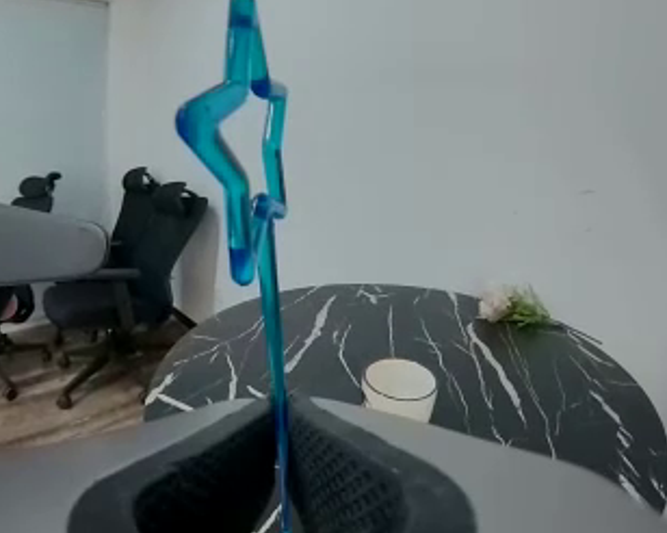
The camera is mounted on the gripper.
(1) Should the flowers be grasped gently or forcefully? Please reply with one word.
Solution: Gently
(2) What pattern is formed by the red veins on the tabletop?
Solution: The veins are white, not red.
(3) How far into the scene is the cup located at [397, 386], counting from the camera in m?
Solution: Roughly 0.382 meters
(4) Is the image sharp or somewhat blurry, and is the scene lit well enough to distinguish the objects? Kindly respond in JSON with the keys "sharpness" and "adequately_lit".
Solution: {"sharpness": "somewhat blurry", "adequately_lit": true}
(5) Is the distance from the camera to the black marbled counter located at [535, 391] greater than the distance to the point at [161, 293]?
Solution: Nope
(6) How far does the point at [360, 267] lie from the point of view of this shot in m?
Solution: Roughly 1.112 meters
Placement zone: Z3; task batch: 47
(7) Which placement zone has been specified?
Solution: The specified placement zone is Z3.
